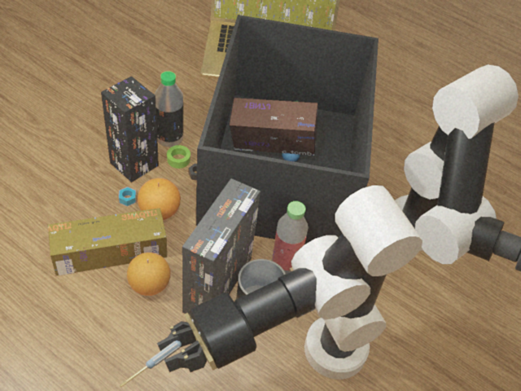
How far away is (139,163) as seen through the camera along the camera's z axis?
1354mm

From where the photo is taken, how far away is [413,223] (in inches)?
51.51

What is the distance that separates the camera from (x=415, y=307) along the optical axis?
1.243 metres

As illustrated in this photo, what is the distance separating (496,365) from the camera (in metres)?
1.181

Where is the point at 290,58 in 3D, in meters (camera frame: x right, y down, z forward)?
(0.065, -0.301, 1.464)

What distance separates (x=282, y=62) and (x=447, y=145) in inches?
19.73

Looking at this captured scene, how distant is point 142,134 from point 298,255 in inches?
19.08

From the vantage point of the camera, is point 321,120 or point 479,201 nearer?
point 479,201

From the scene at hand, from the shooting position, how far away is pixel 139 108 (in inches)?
49.15

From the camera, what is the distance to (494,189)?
145.2 cm

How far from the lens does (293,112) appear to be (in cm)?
134.7

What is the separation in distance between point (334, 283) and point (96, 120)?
0.784 m

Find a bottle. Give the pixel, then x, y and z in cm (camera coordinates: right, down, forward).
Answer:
[290, 235], at (5.2, 7.1, 117.3)

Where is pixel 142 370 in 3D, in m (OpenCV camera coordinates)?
(-0.159, 0.236, 0.902)

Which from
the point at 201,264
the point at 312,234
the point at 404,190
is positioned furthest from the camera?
the point at 404,190

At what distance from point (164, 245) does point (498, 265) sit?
0.656m

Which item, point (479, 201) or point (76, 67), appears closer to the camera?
point (479, 201)

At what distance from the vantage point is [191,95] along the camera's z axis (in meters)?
1.560
